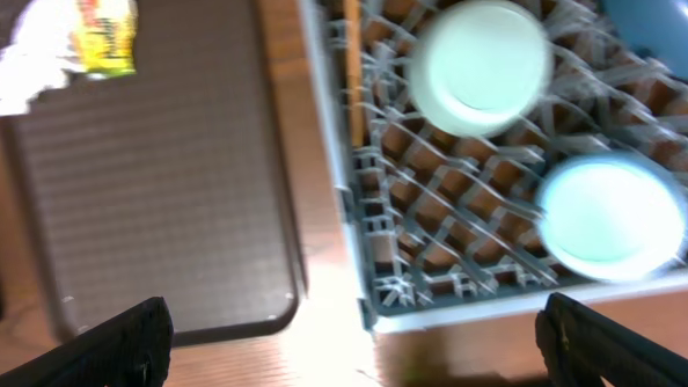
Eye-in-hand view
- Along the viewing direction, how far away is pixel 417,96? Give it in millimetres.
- 333 millimetres
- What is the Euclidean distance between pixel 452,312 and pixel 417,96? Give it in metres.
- 0.224 metres
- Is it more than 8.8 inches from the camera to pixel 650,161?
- yes
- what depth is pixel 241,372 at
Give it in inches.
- 17.6 inches
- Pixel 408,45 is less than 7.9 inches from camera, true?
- no
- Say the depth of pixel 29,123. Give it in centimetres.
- 41.5 centimetres
